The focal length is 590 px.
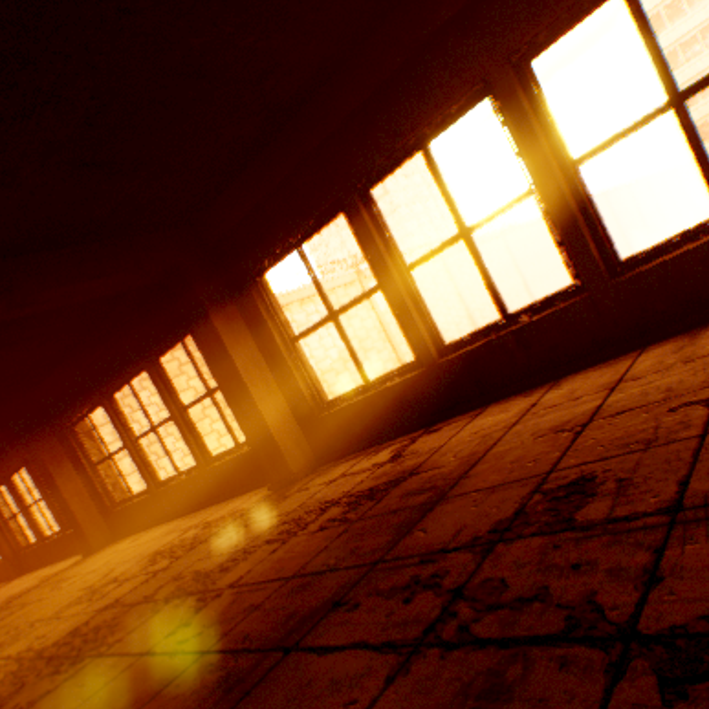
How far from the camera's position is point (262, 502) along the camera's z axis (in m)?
5.25

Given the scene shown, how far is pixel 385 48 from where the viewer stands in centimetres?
435

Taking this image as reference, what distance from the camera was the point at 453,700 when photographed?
1.21 metres

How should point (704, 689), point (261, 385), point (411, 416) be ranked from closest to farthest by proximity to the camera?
1. point (704, 689)
2. point (411, 416)
3. point (261, 385)

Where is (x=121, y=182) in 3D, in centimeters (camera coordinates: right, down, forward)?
(-166, -119, 428)

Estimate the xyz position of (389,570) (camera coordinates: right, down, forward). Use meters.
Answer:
(0.13, 0.83, 2.14)

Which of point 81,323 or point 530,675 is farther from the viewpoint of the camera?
point 81,323

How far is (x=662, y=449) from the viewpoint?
82.2 inches

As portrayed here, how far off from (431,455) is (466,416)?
83 cm

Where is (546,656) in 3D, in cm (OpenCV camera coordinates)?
(42, 66, 123)

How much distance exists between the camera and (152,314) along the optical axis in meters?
6.79

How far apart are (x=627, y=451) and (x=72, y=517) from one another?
8.74 m

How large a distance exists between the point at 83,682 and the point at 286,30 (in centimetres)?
374

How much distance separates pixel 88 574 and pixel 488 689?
6511mm

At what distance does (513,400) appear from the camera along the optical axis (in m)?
4.24

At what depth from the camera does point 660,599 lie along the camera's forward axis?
1257mm

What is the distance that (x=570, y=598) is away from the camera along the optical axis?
1416mm

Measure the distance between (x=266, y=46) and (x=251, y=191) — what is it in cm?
165

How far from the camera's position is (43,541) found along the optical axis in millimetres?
11017

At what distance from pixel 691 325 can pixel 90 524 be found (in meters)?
8.43

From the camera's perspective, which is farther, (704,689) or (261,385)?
(261,385)

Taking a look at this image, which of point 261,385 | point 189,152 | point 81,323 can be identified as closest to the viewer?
point 189,152

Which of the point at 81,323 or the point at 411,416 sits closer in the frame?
the point at 411,416
